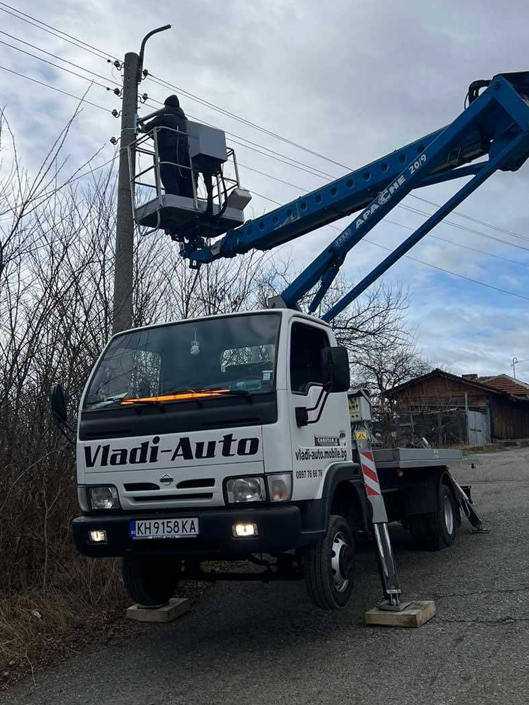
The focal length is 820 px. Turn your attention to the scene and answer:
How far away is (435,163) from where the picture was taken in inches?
351

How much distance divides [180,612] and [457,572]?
2.74m

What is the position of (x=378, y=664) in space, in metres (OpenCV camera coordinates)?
(0.73, 2.01, 5.34)

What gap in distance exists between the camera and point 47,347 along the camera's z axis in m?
8.73

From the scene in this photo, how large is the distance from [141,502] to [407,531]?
5159mm

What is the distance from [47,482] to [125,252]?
2983 millimetres

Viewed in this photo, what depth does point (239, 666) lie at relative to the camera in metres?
5.63

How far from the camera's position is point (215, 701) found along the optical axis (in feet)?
16.2

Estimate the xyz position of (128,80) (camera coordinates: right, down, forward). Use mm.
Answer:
(-1882, -3752, 11216)

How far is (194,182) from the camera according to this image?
9613mm

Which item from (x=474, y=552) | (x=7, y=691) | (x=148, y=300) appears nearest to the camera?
(x=7, y=691)

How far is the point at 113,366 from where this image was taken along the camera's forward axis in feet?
21.5

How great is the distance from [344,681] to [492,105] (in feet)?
20.4

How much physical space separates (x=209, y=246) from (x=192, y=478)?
5.21 meters

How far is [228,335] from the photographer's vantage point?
626 cm

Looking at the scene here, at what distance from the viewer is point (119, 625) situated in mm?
6866

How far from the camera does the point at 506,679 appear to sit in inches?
191

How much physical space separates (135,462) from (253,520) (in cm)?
102

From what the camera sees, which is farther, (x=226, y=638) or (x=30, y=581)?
(x=30, y=581)

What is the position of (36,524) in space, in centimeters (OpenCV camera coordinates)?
(-215, 161, 778)

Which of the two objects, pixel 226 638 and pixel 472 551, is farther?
pixel 472 551

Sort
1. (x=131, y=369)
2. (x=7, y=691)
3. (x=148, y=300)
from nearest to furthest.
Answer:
(x=7, y=691) → (x=131, y=369) → (x=148, y=300)

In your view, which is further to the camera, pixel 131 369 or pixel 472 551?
pixel 472 551
